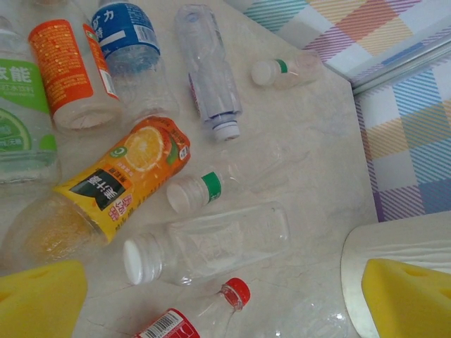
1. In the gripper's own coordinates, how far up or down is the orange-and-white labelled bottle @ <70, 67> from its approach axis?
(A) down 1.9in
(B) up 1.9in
(B)
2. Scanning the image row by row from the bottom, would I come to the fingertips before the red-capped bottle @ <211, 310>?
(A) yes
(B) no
(B)
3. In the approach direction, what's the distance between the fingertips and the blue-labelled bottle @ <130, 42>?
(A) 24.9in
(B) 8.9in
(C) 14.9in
(B)
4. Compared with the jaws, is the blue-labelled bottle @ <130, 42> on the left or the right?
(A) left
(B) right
(A)
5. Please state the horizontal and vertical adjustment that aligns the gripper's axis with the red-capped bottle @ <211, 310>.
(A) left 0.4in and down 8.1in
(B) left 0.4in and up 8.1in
(A)
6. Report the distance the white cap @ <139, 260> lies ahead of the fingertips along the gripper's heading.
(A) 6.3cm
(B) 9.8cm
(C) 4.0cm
(B)
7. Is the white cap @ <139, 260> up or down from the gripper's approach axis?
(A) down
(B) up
(A)
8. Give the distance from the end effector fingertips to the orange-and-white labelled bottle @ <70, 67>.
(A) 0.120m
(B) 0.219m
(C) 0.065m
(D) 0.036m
(B)
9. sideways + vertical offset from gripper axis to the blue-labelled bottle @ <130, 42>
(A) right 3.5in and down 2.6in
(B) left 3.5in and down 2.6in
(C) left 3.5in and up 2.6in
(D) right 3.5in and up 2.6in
(C)
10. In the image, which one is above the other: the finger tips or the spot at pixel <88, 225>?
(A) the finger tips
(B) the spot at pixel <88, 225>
(B)
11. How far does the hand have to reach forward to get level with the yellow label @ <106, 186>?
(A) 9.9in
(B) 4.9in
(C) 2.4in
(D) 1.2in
(B)
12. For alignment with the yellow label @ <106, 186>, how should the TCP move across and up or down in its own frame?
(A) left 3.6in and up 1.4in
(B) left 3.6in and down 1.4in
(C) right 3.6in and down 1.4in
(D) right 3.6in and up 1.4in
(B)
